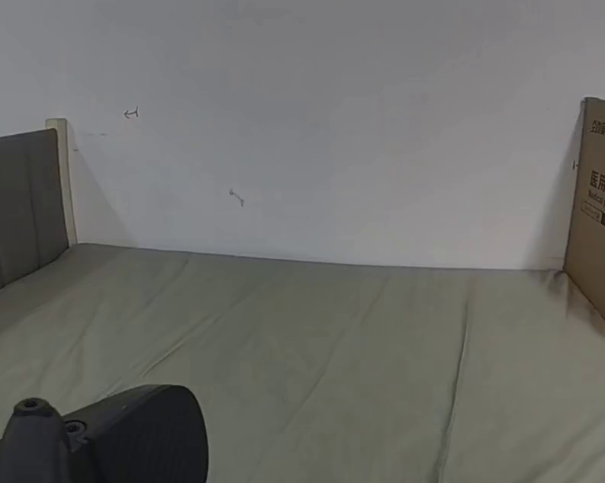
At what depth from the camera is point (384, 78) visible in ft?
3.329

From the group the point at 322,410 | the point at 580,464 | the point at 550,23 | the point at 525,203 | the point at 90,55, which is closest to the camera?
the point at 580,464

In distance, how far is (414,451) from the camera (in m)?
0.525

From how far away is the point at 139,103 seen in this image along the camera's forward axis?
117.0 centimetres

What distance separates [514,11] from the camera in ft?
2.899

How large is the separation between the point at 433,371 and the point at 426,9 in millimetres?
838

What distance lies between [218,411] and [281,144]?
710 millimetres

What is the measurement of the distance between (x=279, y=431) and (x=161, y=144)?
2.904 feet

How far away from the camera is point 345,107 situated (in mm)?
1060

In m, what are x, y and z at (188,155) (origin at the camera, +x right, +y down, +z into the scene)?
(-0.326, -0.227, 1.188)

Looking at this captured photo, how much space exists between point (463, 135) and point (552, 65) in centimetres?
30.7

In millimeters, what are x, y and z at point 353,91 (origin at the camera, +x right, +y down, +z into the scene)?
(118, -375, 1042)

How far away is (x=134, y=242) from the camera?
131.4 centimetres

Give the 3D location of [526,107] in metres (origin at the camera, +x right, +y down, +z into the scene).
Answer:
(0.561, -0.344, 0.959)

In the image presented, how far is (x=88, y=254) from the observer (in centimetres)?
122.5

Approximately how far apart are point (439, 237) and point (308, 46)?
0.610 metres

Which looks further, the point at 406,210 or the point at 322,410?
the point at 406,210

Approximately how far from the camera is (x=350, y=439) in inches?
22.12

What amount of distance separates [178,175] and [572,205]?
110.5 centimetres

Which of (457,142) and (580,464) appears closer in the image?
(580,464)

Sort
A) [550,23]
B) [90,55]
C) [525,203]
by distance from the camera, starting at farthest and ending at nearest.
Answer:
[90,55]
[525,203]
[550,23]

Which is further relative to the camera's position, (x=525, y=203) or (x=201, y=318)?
(x=525, y=203)

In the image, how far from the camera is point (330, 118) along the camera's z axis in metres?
1.076
